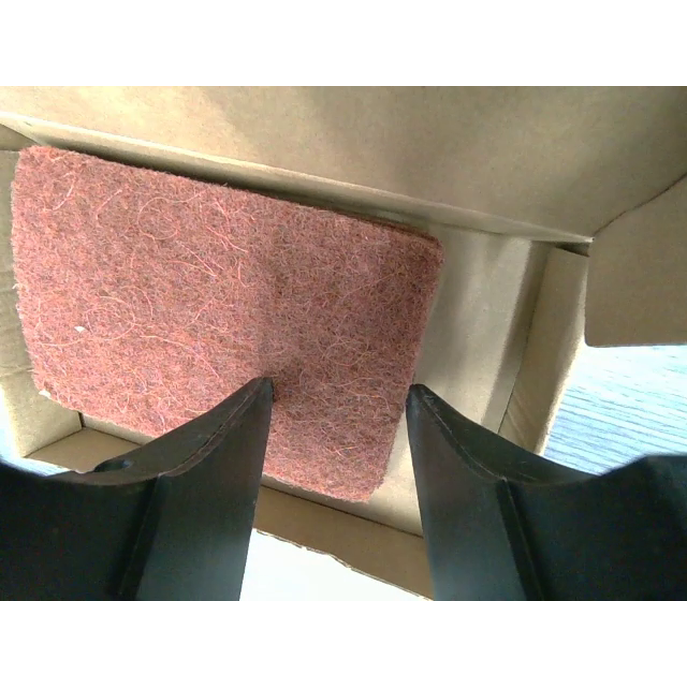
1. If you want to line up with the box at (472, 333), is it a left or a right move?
right
